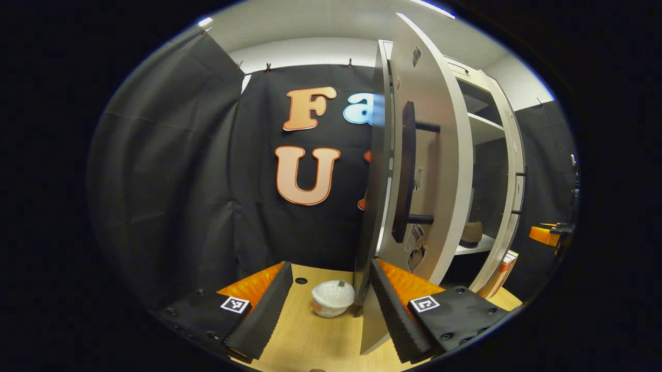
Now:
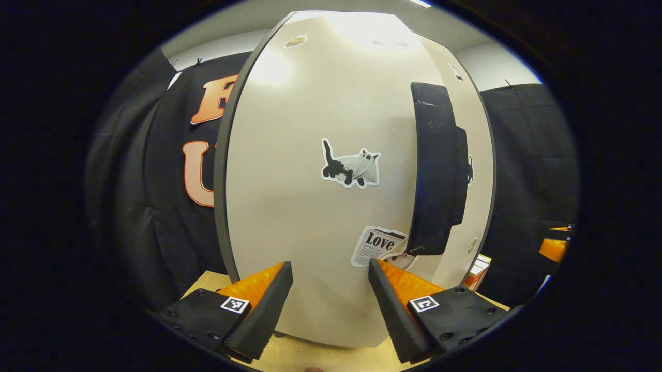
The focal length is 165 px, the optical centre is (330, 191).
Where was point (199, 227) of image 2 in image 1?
[285, 222]
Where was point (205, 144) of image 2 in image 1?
[301, 150]
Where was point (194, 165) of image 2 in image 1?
[289, 167]
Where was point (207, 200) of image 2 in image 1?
[301, 199]
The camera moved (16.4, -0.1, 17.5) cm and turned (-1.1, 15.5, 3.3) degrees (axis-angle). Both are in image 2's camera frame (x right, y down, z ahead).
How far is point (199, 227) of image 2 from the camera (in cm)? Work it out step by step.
Match in image 1: (285, 222)
Lens distortion: too large to triangulate
Estimated depth ≈ 56.1 cm
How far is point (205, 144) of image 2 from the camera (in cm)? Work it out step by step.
Match in image 1: (301, 150)
Lens distortion: too large to triangulate
Estimated depth ≈ 51.2 cm
